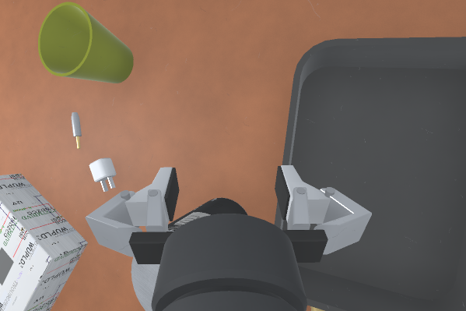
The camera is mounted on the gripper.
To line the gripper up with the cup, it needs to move 0.186m left.
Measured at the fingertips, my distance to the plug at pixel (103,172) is 0.217m.
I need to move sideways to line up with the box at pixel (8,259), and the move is 0.285m left.
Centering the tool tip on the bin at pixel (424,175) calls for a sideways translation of 0.177m right.
